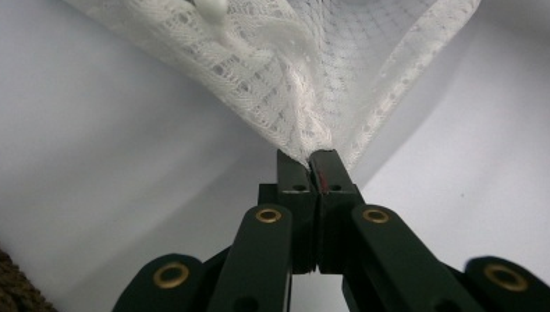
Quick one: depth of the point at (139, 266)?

11.0 cm

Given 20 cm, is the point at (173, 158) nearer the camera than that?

yes

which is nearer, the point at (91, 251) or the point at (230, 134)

the point at (91, 251)

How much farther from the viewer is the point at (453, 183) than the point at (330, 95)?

2.6 cm

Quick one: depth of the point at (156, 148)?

12.4 cm

